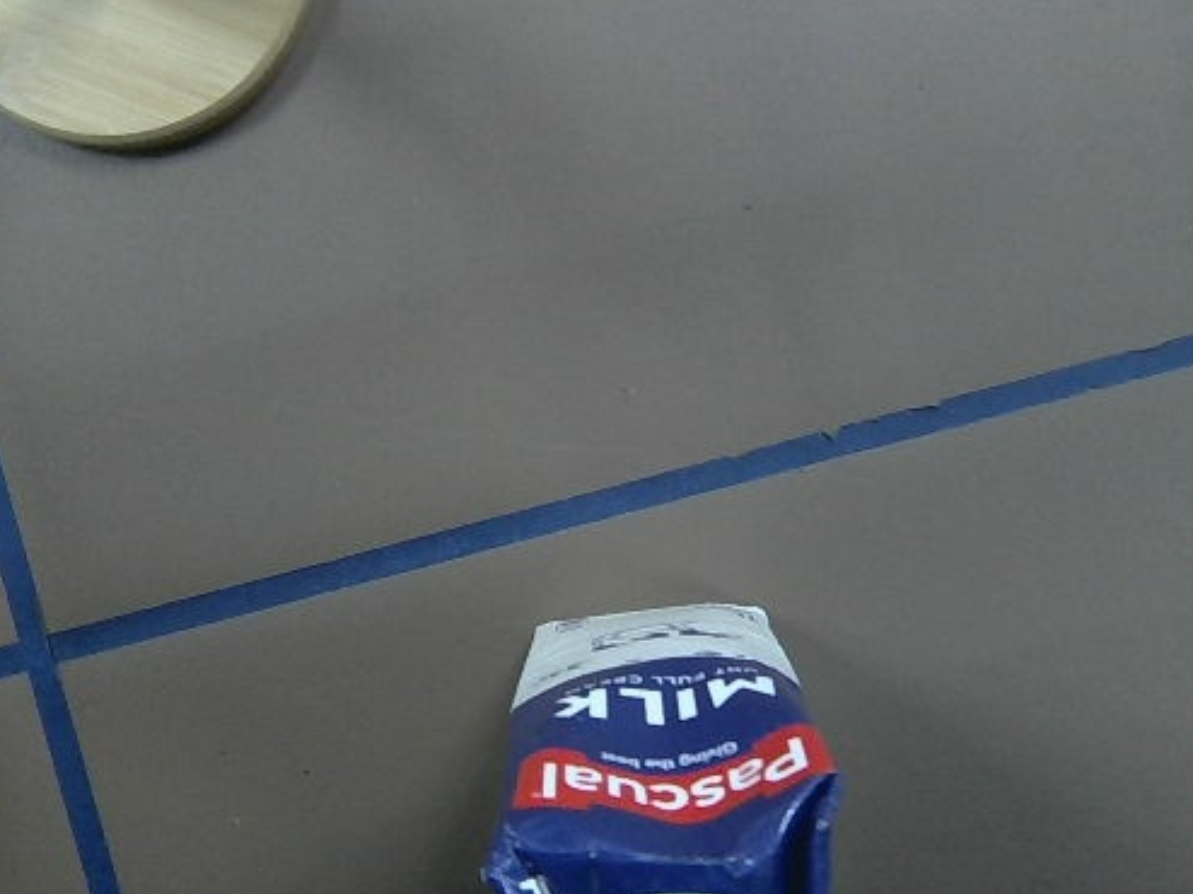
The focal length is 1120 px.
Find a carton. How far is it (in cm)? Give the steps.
Location: (670, 810)
Edge pixels: (508, 803), (836, 803)
Size in pixels = 836 − 508 = 328 px
True size ≈ 5.5 cm
Depth = focal length × true size ÷ size in pixels = 1120 × 5.5 ÷ 328 = 18.8 cm
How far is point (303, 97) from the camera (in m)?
0.360
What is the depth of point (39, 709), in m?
0.363
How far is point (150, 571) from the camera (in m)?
0.363
